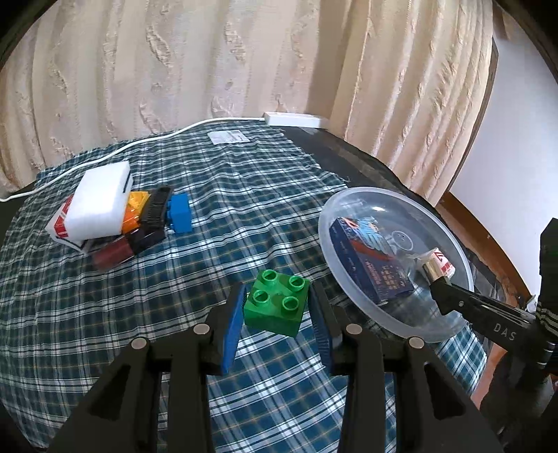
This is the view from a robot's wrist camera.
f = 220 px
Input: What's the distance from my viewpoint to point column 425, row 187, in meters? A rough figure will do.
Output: 1.10 meters.
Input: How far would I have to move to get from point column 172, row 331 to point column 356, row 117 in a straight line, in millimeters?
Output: 698 millimeters.
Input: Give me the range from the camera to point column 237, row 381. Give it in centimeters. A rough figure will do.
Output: 13 centimeters.
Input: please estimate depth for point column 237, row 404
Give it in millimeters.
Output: 117 millimeters.
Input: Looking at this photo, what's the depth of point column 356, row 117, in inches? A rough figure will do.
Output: 22 inches.
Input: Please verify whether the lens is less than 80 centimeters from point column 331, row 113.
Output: Yes.
